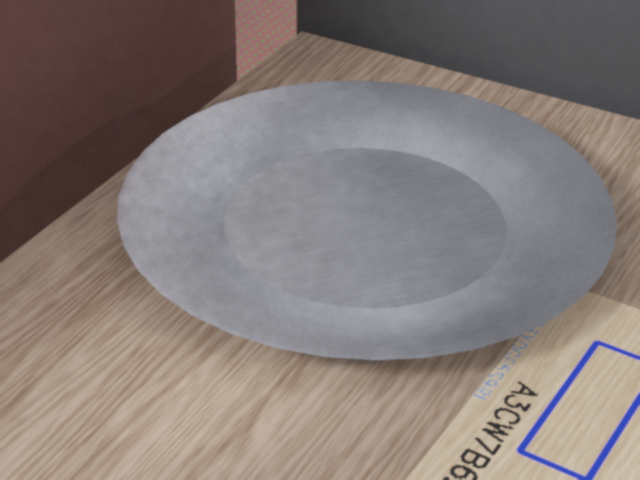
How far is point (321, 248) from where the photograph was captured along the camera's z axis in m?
0.64

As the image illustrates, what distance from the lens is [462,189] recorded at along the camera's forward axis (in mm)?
690

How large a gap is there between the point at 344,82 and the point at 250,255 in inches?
6.54

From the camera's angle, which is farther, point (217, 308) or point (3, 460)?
point (217, 308)

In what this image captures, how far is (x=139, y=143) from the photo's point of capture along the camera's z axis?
2.728 ft

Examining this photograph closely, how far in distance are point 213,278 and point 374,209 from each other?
0.355 feet

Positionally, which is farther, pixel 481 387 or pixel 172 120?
pixel 172 120

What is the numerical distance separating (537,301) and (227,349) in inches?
5.78

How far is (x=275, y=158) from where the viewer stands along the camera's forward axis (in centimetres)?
71.2

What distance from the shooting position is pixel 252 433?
0.54 metres

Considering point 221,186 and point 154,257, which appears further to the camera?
point 221,186

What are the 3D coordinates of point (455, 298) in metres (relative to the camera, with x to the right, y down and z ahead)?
(0.065, 0.028, 0.608)

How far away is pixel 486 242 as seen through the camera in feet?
2.13

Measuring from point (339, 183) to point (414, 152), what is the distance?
2.14 inches

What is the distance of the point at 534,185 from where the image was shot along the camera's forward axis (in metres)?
0.68

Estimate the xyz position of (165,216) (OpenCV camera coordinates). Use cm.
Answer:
(-8.0, -1.2, 64.9)

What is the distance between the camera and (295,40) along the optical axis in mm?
845
